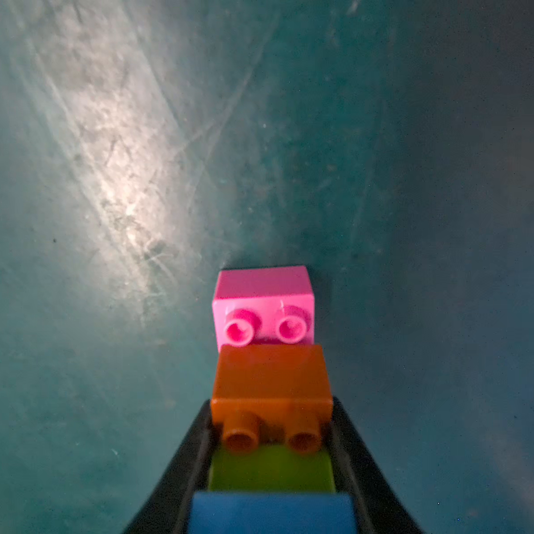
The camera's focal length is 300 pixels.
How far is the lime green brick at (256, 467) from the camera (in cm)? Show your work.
True span: about 3.0 cm
Endpoints: (210, 467), (332, 468)
Span in pixels = sqrt((332 - 210)^2 + (468 - 467)^2) = 122 px
Distance from the camera = focal length * true span / span in pixels = 300 * 3.0 / 122 = 7.4 cm
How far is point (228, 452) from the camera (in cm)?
7.7
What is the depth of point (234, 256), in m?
0.106
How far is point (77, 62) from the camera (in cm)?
8.2
